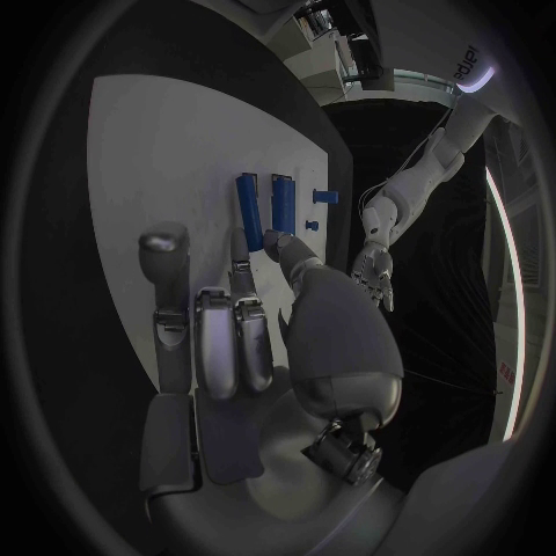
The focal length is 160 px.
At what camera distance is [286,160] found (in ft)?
0.61

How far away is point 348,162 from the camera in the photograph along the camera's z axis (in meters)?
0.48

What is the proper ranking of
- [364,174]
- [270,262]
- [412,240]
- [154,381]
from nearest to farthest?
1. [154,381]
2. [270,262]
3. [412,240]
4. [364,174]

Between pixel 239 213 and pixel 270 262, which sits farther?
pixel 270 262

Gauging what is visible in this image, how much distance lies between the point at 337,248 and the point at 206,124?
1.498 feet

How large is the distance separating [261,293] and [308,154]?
0.673 ft

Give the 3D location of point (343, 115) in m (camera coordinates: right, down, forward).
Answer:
(0.574, -1.073, 0.944)

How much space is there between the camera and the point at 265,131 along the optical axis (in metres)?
0.15

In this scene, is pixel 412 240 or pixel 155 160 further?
pixel 412 240

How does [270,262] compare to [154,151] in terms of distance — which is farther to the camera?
[270,262]

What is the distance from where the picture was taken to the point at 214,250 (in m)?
0.13

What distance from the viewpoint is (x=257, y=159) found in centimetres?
14.8

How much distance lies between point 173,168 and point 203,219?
0.132ft

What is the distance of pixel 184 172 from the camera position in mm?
94

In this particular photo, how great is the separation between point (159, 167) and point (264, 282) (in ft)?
0.49

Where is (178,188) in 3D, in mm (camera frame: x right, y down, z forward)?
(-69, -52, 94)

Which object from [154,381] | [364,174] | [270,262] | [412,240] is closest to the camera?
[154,381]

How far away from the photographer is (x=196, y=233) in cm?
11.2

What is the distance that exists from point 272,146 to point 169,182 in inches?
4.97

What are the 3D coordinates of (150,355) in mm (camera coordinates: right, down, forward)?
(-95, 48, 91)

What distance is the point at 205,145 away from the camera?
0.10m

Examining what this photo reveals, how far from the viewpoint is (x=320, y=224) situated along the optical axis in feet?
1.01

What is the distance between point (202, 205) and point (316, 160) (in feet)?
0.81
